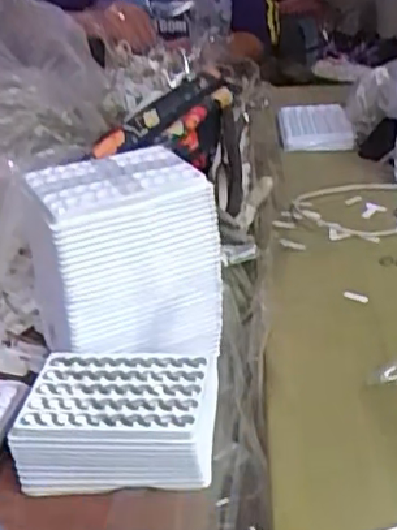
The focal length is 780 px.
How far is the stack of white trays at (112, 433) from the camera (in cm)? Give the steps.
Edge pixels: (11, 425), (215, 424)
Real size ≈ 14.4 cm
Apparent size = √((215 - 11)² + (425 - 424)²) = 204 px
Depth = focal length · real size / apparent size = 780 · 14.4 / 204 = 55.1 cm
